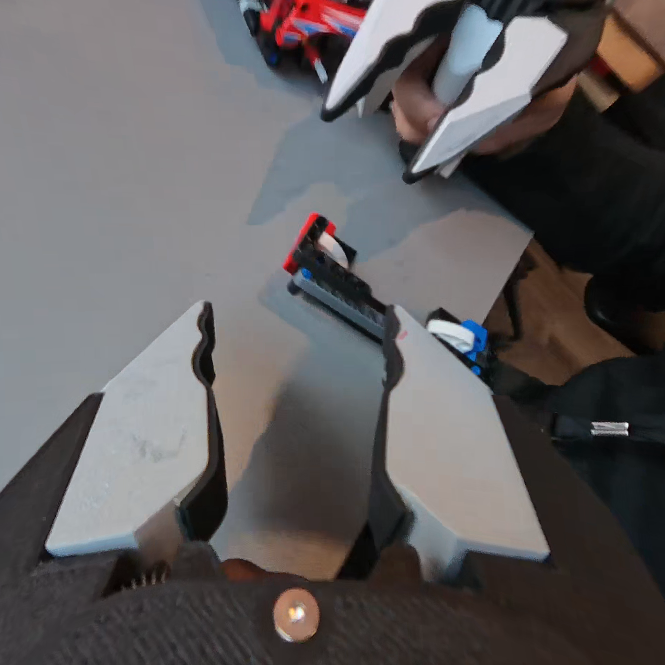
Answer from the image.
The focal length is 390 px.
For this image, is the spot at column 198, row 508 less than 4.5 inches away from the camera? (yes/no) yes
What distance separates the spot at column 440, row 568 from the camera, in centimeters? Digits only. 6.7
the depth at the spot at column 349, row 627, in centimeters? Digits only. 4.8
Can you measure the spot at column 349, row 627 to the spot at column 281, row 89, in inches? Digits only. 11.6
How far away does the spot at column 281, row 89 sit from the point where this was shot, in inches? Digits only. 10.4
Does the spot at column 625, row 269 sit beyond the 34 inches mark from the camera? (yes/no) no
